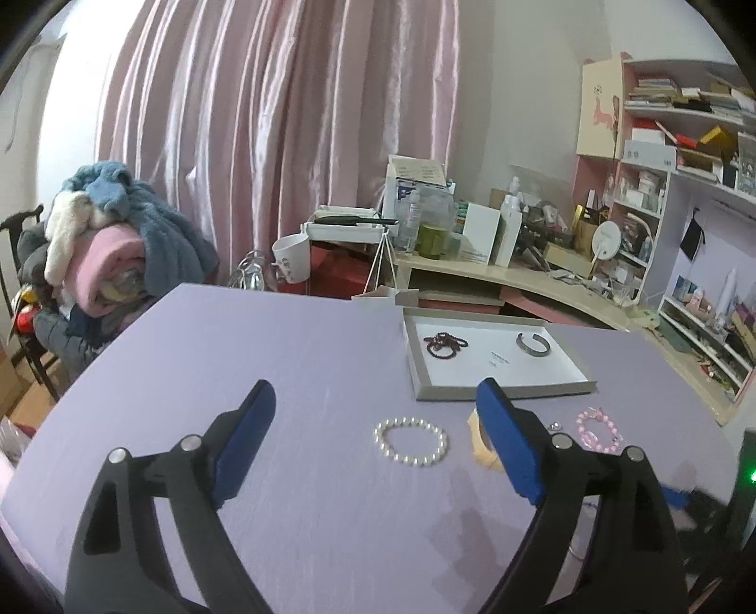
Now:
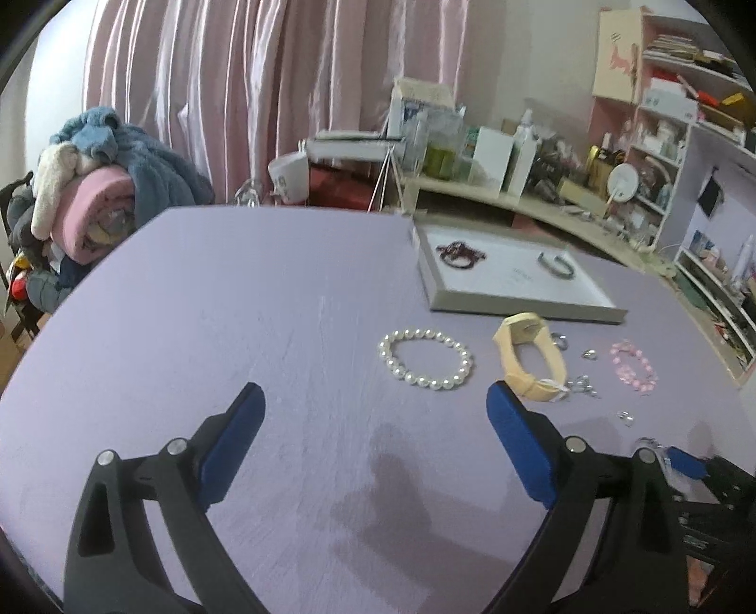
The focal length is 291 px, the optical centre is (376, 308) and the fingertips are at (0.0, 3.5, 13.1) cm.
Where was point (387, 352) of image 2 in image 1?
[380, 437]
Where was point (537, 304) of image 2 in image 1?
[511, 388]
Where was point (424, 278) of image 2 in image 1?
[411, 371]
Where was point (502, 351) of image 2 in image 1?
[473, 432]
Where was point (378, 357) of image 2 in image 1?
[372, 443]
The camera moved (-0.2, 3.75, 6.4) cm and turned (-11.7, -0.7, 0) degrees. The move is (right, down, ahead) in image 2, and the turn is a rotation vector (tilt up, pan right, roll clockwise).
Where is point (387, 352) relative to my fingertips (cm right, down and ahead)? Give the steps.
Match in image 1: (380, 437)
Lens distortion: too large to triangulate
Estimated depth ≈ 22.6 cm
Right of the camera = (x − centre x) × depth ÷ focal length = (387 − 376) × 22.6 ÷ 291 = 0.9 cm
Down from the camera = (y − centre y) × depth ÷ focal length = (352 − 308) × 22.6 ÷ 291 = 3.4 cm
From the fingertips = (right, down, depth) − fingertips = (0.9, 3.4, 22.6) − (0.0, 3.5, 13.1) = (0.9, -0.1, 9.5) cm
Between the fingers? no
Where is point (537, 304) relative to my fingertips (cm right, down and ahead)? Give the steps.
Match in image 1: (511, 388)
Lens distortion: too large to triangulate
Estimated depth ≈ 27.2 cm
Right of the camera ≈ 16.9 cm
Down from the camera ≈ -0.4 cm
From the fingertips = (right, down, depth) − fingertips = (16.9, -0.4, 27.2) − (0.0, 3.5, 13.1) = (16.9, -3.9, 14.1) cm
Between the fingers? no
